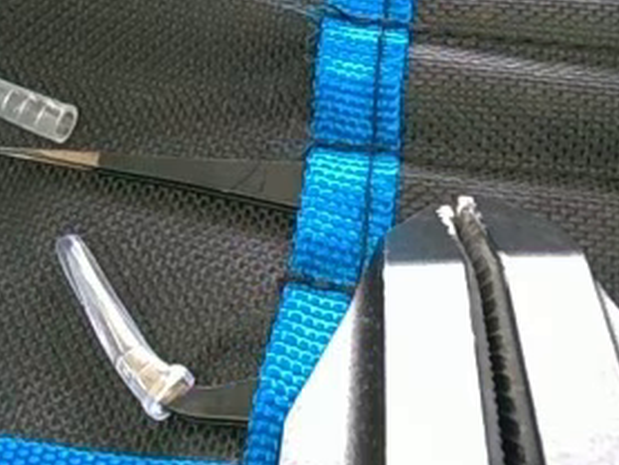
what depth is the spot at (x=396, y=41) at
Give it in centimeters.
11.7
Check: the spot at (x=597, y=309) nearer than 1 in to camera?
nope
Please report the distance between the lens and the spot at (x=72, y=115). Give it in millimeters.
121
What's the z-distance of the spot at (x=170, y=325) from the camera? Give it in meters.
0.109
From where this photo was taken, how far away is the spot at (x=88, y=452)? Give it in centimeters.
10.0
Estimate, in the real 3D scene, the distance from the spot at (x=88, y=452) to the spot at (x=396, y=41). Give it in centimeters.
6.4
